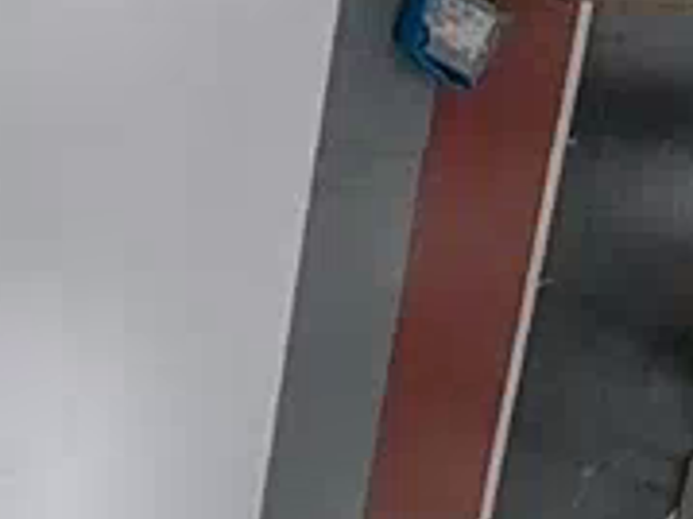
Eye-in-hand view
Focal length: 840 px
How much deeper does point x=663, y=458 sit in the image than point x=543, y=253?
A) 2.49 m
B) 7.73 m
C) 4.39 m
A

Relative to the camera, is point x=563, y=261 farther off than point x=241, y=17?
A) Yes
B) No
A

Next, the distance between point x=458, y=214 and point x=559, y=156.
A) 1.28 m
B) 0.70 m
B

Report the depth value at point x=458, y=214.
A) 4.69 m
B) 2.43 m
B

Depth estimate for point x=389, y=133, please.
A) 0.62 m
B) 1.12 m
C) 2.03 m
C

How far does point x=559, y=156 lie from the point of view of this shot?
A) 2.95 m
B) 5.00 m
A

